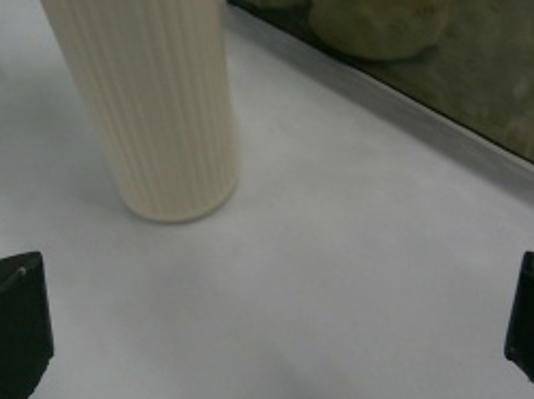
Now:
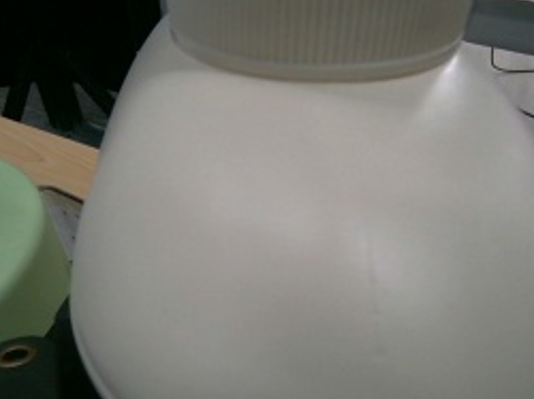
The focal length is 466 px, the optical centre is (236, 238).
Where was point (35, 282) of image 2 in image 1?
out of view
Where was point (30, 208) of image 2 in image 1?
out of view
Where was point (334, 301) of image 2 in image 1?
out of view
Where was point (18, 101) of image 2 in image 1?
out of view
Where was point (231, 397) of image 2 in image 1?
out of view
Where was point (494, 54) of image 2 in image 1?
out of view
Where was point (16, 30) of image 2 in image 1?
out of view
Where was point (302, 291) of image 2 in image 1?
out of view
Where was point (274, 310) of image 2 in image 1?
out of view
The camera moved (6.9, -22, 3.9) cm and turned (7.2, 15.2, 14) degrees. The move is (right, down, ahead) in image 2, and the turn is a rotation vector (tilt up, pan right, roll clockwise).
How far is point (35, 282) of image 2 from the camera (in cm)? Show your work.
In image 1: out of view, so can't triangulate
Depth by eye ≈ 12.2 cm
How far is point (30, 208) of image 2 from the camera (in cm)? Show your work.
In image 1: out of view, so can't triangulate
Depth by eye ≈ 12.8 cm
